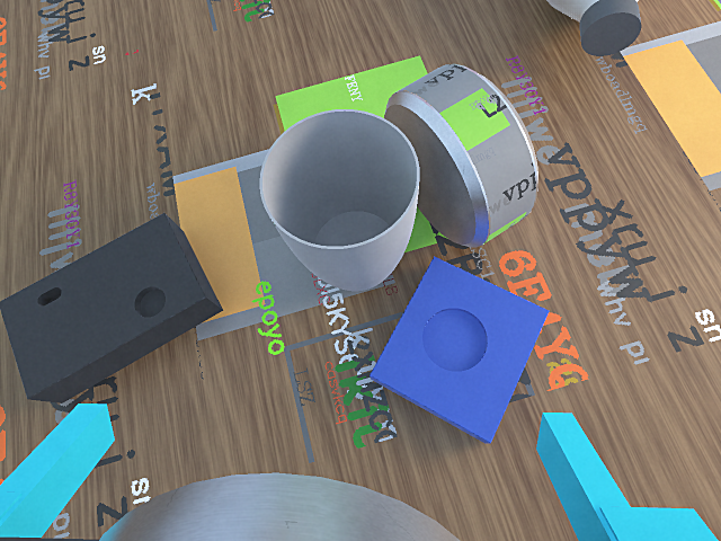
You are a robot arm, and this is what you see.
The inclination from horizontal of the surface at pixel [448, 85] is 18°.
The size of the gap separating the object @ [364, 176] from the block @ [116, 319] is 0.052m.
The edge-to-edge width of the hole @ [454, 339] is 0.032m.
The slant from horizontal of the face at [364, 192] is 80°.
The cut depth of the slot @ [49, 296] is 0.008m.
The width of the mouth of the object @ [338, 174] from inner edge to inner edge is 0.063m.
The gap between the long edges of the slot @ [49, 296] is 0.007m.
